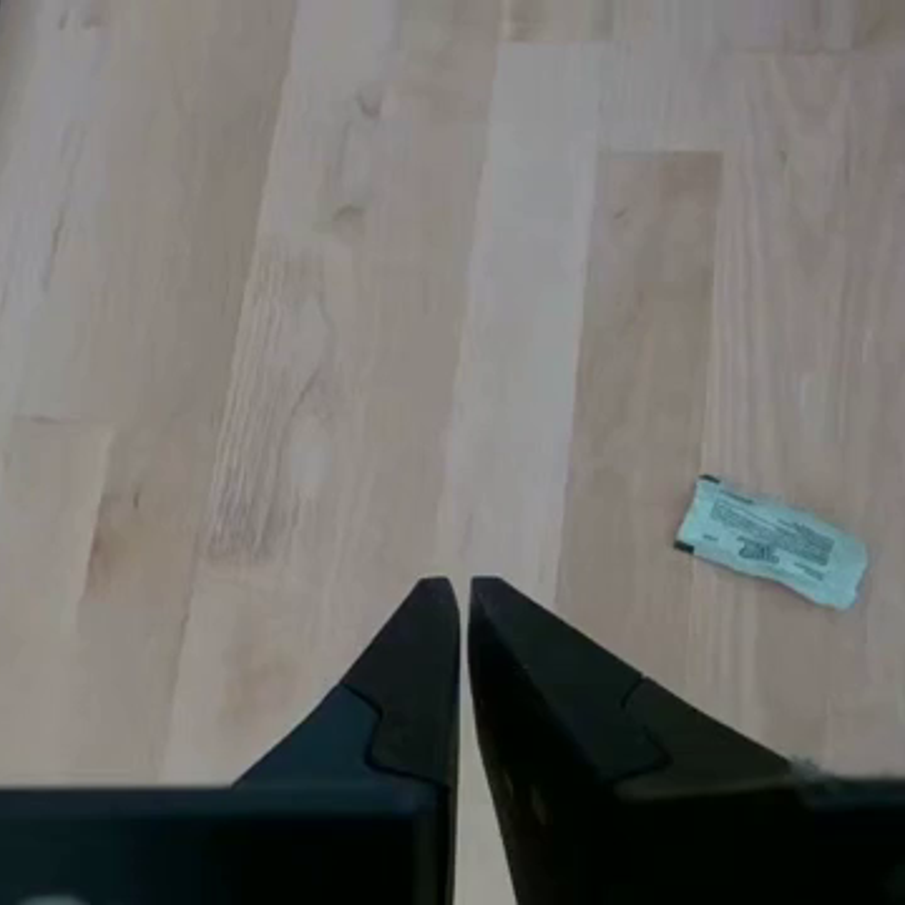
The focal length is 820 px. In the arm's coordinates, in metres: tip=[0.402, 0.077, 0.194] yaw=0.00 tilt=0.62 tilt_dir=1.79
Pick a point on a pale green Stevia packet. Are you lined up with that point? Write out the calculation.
Pale green Stevia packet: pixel (742, 529)
Spot straight below the gripper: (493, 647)
Gap right in the picture: about 0.089 m
Gap up in the picture: about 0.039 m
Picture right, in the arm's axes = (cos(yaw), sin(yaw)) = (cos(0.00), sin(0.00)) = (1.000, 0.000)
Picture up, in the arm's axes = (-sin(yaw), cos(yaw)) = (0.000, 1.000)
Move = gap right * picture right + gap up * picture up = 0.089 * (1.000, 0.000) + 0.039 * (0.000, 1.000) = (0.089, 0.039) m
Target = tip + move = (0.402, 0.077) + (0.089, 0.039) = (0.491, 0.116) m
Distance to move = sqrt(0.089^2 + 0.039^2) = 0.097 m
Lined up (within 0.02 m)? 0.097 >= 0.02, so no
